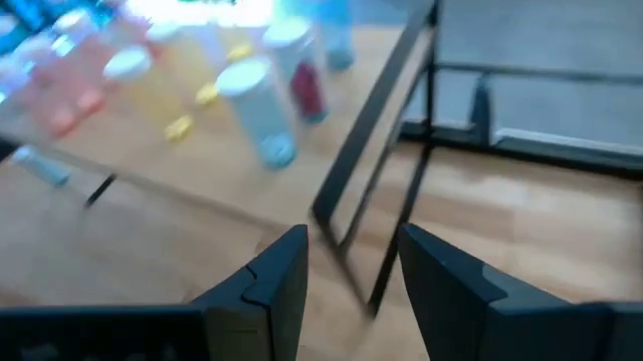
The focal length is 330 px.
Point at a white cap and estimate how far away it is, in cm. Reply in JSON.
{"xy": [128, 65], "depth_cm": 19.5}
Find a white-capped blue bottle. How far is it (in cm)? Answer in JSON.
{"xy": [244, 84], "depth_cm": 15.6}
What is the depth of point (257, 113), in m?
0.166
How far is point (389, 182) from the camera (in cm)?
36.0
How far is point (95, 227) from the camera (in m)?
0.408
